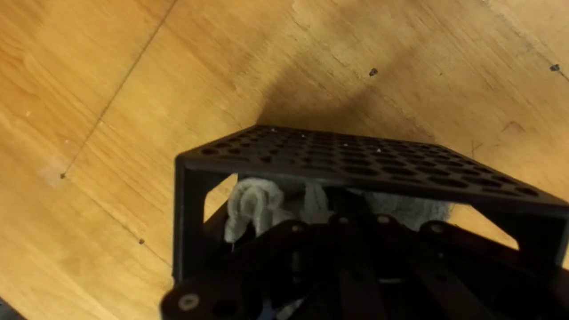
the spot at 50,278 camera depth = 12in
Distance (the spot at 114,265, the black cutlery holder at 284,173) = 10in
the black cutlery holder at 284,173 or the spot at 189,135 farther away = the spot at 189,135
